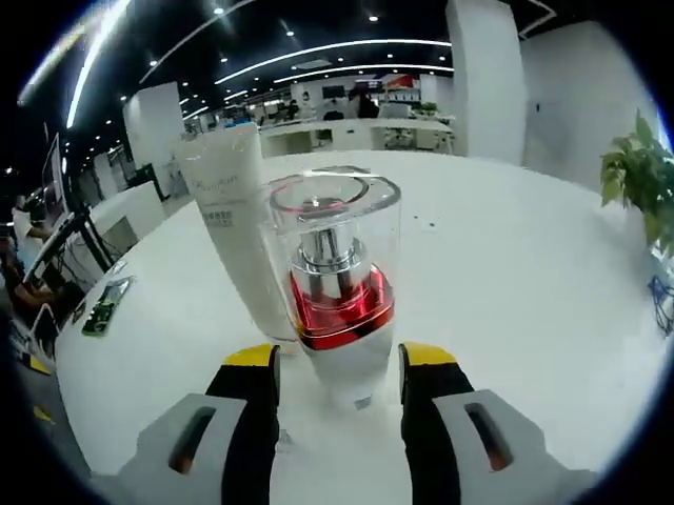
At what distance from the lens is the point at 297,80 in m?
4.094

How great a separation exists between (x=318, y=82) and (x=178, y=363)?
18.431 ft

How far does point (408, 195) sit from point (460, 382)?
0.422m

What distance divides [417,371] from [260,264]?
9.8 centimetres

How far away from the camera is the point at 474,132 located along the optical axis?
1794 millimetres

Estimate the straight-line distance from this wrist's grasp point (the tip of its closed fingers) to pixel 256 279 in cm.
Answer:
7.2

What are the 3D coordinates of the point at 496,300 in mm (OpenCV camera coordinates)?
(179, 59, 202)

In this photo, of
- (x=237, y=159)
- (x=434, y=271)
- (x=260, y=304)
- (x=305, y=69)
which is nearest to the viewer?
(x=237, y=159)

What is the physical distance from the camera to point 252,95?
421.8cm

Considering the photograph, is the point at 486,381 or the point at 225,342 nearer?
the point at 486,381

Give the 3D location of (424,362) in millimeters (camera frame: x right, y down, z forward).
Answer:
(38, 50, 84)

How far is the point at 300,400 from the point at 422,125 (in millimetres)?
2516

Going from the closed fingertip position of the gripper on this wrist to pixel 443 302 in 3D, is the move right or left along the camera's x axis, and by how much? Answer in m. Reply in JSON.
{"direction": "right", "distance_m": 0.101}

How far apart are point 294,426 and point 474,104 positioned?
2.611 meters

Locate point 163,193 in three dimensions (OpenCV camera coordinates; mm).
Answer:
(-3478, -1103, 3323)

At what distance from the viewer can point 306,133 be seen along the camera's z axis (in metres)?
2.947

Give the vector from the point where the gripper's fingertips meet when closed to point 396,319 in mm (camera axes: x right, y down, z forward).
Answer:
(45, 14, 79)

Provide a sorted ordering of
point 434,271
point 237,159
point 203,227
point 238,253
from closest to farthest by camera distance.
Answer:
point 237,159, point 238,253, point 434,271, point 203,227

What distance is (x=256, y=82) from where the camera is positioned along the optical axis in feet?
13.305

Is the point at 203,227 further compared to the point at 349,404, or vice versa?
the point at 203,227

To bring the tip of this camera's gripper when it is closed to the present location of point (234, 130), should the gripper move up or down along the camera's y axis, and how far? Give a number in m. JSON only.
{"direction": "up", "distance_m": 0.109}

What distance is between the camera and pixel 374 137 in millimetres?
2063

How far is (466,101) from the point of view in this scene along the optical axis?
1669 millimetres

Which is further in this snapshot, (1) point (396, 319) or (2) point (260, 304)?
(1) point (396, 319)

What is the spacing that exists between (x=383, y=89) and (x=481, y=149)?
3349 mm

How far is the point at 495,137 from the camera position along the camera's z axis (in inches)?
68.89

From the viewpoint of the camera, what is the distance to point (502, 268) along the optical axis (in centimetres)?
23.8
